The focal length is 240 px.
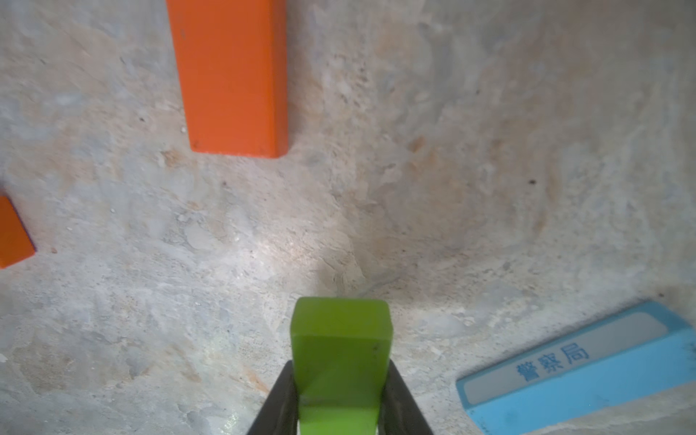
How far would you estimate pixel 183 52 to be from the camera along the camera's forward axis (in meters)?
0.069

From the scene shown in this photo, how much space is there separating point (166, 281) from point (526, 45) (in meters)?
0.171

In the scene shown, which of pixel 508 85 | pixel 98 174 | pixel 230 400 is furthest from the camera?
pixel 230 400

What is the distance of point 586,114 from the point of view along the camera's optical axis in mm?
79

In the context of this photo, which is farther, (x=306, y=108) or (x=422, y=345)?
(x=422, y=345)

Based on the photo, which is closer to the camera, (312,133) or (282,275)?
(312,133)

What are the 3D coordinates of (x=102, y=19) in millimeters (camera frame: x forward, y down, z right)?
(82, -66, -79)

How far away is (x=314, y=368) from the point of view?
90mm

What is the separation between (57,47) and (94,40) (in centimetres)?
1.5

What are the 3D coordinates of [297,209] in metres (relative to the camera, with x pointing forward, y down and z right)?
(0.101, -0.008, -0.017)

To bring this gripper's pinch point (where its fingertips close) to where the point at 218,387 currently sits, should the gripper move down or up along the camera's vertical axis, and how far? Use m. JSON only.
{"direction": "down", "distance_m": 0.042}

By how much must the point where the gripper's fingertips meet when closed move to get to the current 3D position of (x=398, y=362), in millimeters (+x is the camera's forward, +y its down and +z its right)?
(32, 13, 31)

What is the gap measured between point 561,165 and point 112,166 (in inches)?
6.85

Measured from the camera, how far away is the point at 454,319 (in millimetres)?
114

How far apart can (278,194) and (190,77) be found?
44mm

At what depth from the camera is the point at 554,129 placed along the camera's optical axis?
8.1 cm

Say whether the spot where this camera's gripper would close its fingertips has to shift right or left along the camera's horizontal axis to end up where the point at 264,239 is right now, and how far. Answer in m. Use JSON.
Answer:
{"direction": "left", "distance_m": 0.033}

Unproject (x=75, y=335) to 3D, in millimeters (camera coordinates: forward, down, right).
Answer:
(149, 60, -161)

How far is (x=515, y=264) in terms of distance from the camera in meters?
0.101

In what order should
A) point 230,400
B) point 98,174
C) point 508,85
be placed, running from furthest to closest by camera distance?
point 230,400 > point 98,174 > point 508,85

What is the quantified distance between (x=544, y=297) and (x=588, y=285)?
0.017 metres

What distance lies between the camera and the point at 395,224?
3.91 inches

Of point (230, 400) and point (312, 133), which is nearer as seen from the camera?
point (312, 133)

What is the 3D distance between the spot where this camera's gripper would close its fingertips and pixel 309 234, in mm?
51

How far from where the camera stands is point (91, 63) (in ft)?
0.287

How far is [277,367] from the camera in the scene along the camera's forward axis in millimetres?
141
